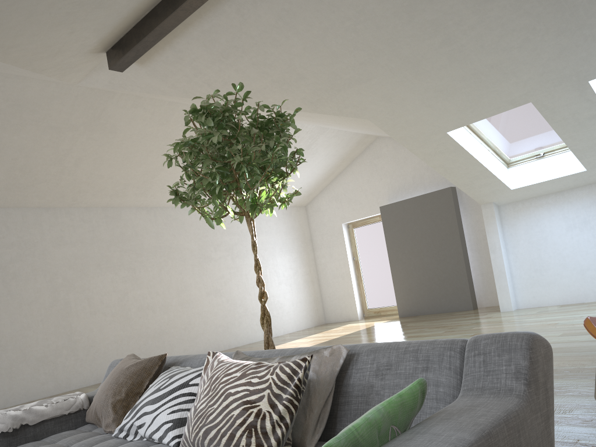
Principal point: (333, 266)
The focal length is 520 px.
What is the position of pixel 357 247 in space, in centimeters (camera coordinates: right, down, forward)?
(53, -43, 1143)

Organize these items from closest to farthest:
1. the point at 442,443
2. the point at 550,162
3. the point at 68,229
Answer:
the point at 442,443, the point at 550,162, the point at 68,229

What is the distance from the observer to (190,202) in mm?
2773

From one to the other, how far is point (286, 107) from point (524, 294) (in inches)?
183

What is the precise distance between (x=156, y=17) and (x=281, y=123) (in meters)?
2.81

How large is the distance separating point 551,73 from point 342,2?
7.37 feet

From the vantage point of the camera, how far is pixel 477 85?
5.45 metres

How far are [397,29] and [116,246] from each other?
589 centimetres

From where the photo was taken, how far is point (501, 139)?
278 inches

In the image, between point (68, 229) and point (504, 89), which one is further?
point (68, 229)

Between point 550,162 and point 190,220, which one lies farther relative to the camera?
point 190,220

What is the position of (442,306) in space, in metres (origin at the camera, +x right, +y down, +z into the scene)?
(2.01, 0.74, 9.60)

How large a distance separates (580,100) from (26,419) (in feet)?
18.8

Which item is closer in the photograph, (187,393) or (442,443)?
(442,443)

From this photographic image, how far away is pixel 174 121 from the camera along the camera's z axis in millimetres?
7349

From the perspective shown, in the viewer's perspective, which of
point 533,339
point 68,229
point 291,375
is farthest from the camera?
point 68,229

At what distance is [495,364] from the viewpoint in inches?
56.3

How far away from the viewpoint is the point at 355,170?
11006 millimetres

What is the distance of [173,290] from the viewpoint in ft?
30.1

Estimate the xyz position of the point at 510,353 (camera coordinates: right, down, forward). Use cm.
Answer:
(48, 24, 141)

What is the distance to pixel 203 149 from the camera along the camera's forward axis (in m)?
2.42

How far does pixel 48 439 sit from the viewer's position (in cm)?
250

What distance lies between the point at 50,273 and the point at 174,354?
242 centimetres
